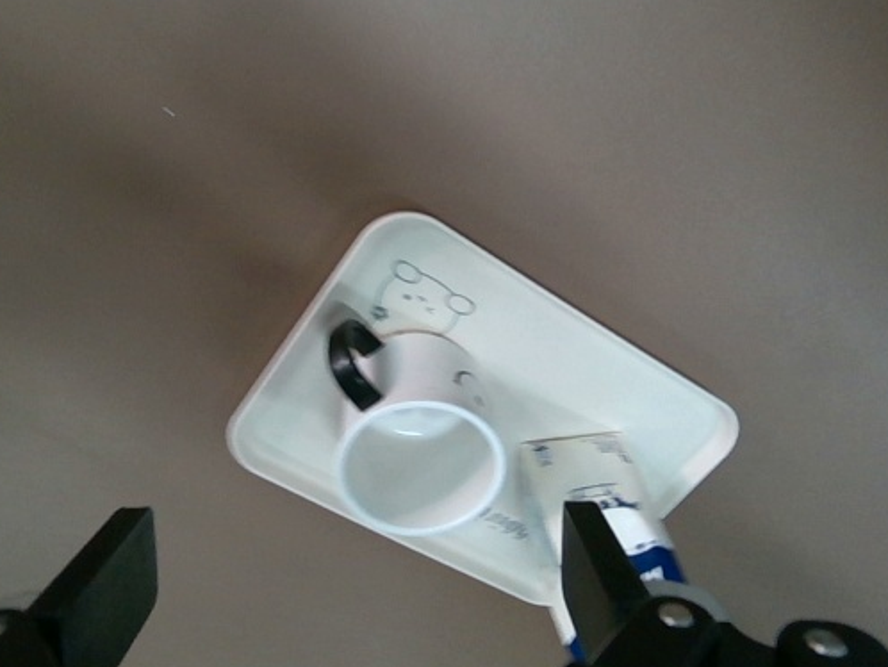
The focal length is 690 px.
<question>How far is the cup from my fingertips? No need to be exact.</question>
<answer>31 centimeters.</answer>
